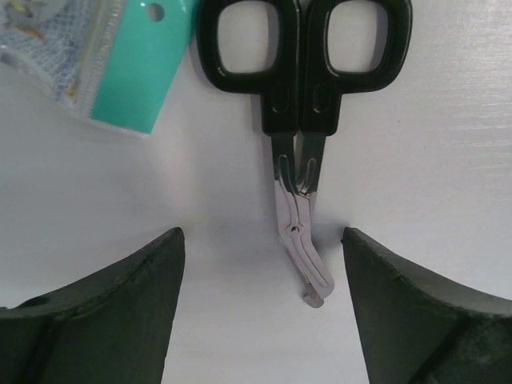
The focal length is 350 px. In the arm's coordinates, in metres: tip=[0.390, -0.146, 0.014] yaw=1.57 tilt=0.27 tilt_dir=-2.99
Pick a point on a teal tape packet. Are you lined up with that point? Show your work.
Teal tape packet: pixel (102, 51)
Where the gripper would land: (263, 232)
Gap right in the image ≈ -0.043 m
Gap up in the image ≈ 0.078 m
Image right, in the arm's axes = (cos(yaw), sin(yaw)) = (cos(1.57), sin(1.57)) = (0.001, 1.000)
Image up, in the arm's axes = (-sin(yaw), cos(yaw)) = (-1.000, 0.001)
Move = gap right × image right + gap up × image up = -0.043 × (0.001, 1.000) + 0.078 × (-1.000, 0.001) = (-0.078, -0.043) m
Target = tip + move = (0.390, -0.146) + (-0.078, -0.043) = (0.312, -0.189) m
Length of the move = √((-0.078)² + (-0.043)²) = 0.089 m
Lined up (within 0.02 m)? 0.089 ≥ 0.02, so no
